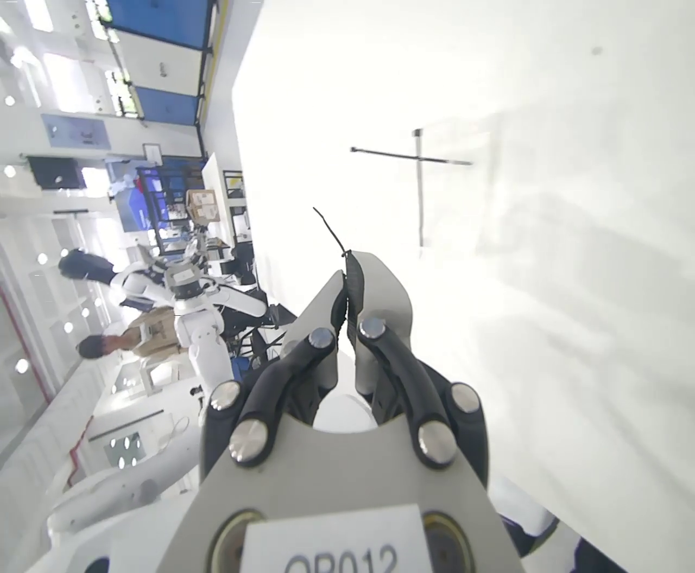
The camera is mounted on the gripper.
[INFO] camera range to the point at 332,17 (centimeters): 27.6
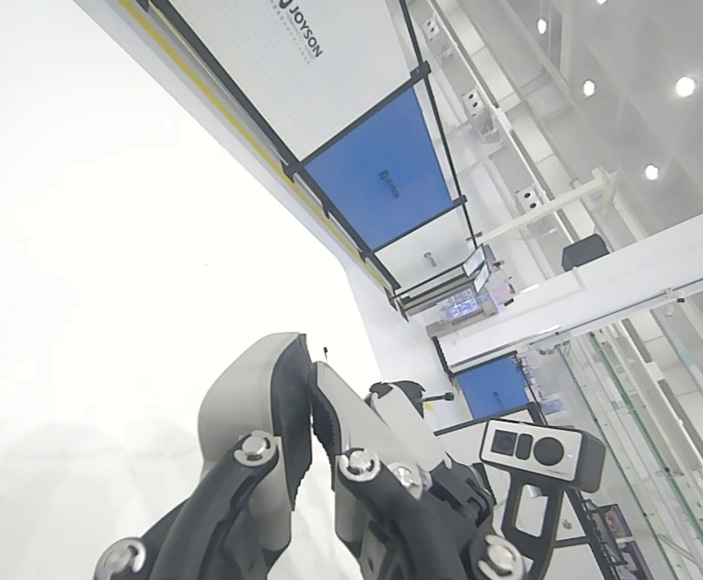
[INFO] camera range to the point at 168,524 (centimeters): 7.2
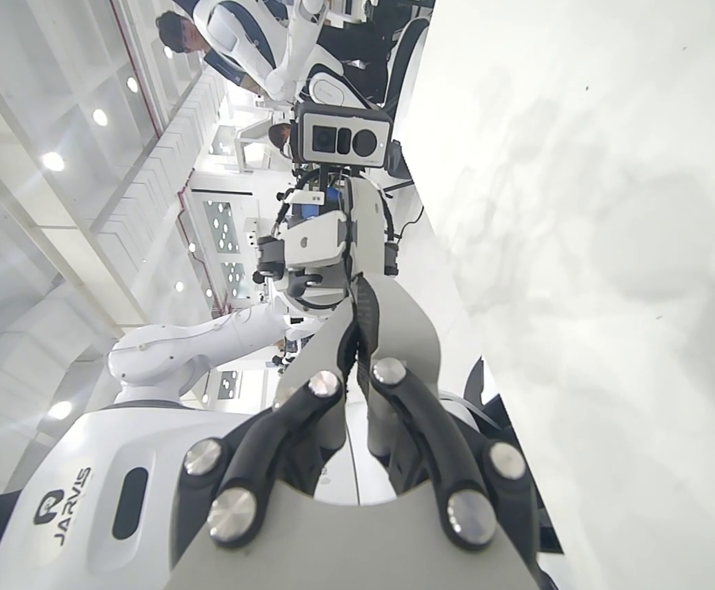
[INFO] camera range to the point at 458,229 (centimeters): 33.5
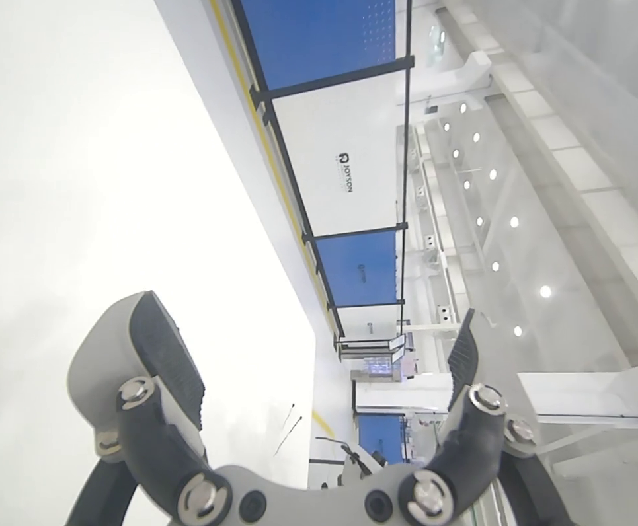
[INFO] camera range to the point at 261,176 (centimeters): 224.0
